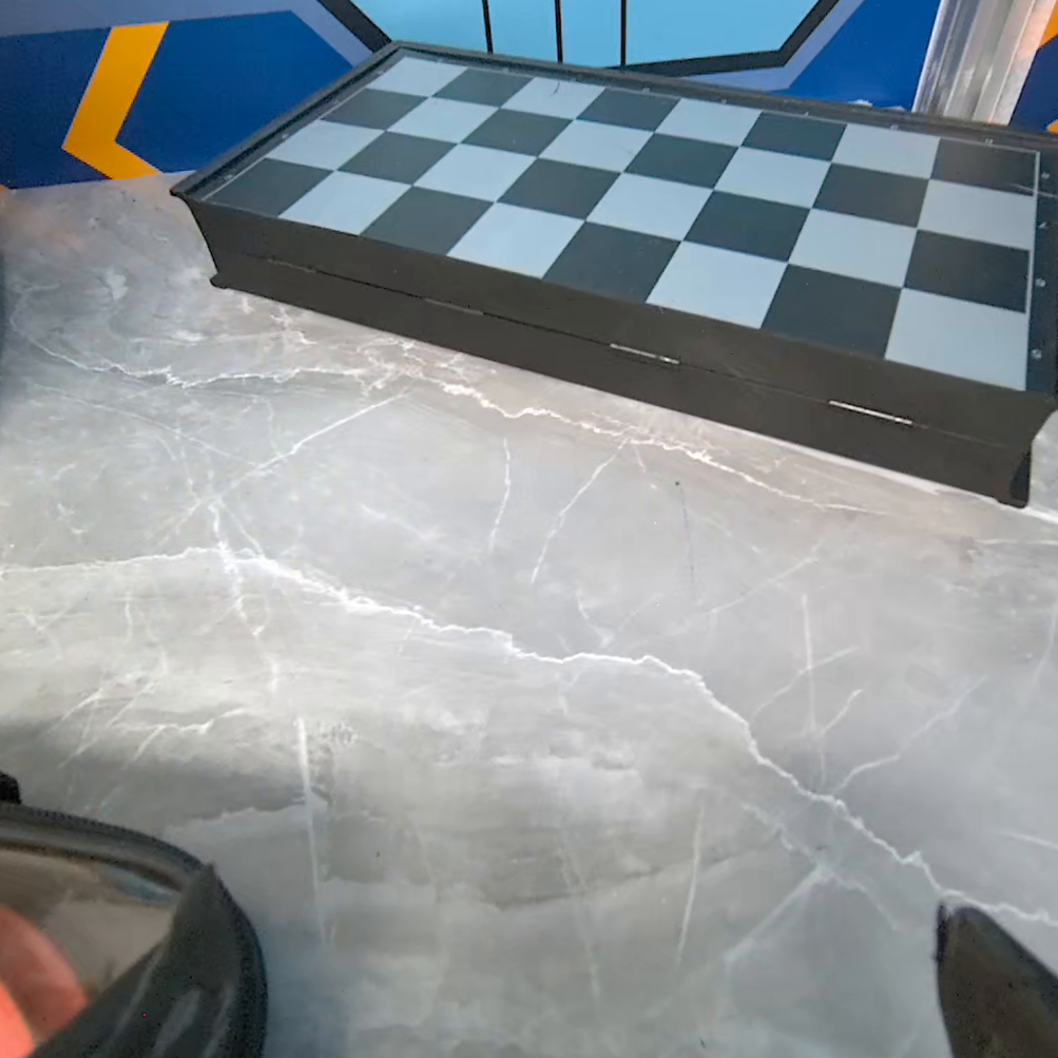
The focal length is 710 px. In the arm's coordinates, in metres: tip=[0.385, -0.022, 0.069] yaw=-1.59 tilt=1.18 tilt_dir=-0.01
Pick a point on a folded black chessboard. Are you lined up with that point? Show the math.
Folded black chessboard: at (646, 212)
Going straight down, the gripper lands at: (600, 1032)
Error right in the image ≈ 0.019 m
Error up in the image ≈ 0.223 m
Image right, in the arm's axes = (cos(yaw), sin(yaw)) = (cos(-1.59), sin(-1.59)) = (-0.019, -1.000)
Image up, in the arm's axes = (-sin(yaw), cos(yaw)) = (1.000, -0.019)
Move = error right · image right + error up · image up = 0.019 · (-0.019, -1.000) + 0.223 · (1.000, -0.019) = (0.223, -0.023) m
Target = tip + move = (0.385, -0.022) + (0.223, -0.023) = (0.608, -0.045) m
Length of the move = √(0.223² + (-0.023)²) = 0.224 m
Lined up (within 0.02 m)? 0.224 ≥ 0.02, so no
